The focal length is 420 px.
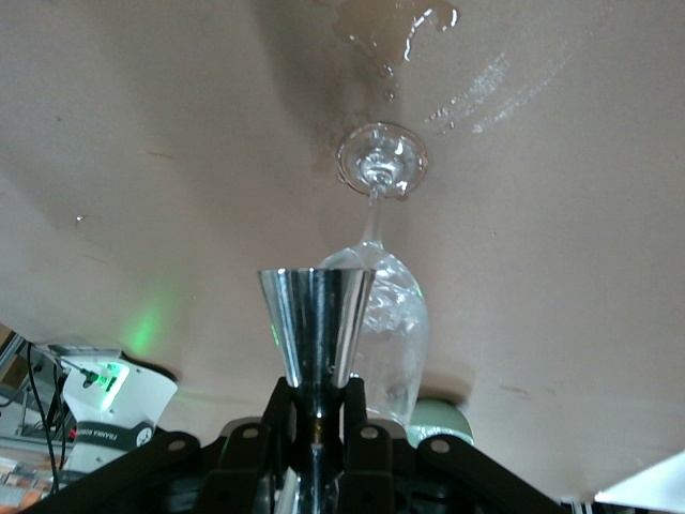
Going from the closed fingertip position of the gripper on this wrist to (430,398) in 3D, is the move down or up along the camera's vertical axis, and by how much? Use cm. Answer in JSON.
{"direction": "down", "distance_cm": 16.9}

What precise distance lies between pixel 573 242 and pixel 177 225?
37.2cm

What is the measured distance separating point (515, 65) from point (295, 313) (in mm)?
211

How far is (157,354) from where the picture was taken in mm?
724

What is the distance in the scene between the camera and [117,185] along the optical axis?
1.252 ft

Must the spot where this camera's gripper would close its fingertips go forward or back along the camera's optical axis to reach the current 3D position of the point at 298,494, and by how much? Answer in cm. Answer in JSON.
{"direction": "back", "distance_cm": 3.1}

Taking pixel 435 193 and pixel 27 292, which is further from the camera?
pixel 27 292

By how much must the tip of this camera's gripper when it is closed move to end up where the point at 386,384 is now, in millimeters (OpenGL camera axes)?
(32, -2, -50)

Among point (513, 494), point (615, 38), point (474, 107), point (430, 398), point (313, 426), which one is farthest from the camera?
point (430, 398)

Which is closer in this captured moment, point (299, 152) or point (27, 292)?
point (299, 152)

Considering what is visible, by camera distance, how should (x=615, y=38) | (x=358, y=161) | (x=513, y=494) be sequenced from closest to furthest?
(x=513, y=494), (x=615, y=38), (x=358, y=161)

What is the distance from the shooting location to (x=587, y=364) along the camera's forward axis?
525 millimetres

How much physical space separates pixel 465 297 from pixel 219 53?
32.5cm

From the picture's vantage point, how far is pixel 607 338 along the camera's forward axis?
46.9cm

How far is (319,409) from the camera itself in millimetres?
136

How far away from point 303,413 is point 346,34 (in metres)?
0.214

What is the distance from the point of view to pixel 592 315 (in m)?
0.437

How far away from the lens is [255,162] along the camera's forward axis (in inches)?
13.23

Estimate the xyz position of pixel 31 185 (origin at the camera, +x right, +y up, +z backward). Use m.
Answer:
(-0.305, 0.073, -0.399)

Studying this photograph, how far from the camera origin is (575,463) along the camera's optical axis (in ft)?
2.899

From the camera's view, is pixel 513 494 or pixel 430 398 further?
pixel 430 398

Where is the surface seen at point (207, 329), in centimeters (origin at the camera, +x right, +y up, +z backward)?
(-20.3, -9.9, -60.7)

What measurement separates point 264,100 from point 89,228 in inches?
11.02

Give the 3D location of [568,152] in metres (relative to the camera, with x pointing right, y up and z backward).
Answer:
(0.155, 0.076, -0.286)

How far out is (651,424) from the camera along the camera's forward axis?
65.3 cm

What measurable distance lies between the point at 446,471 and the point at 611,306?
0.404m

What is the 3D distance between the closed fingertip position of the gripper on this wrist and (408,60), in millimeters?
210
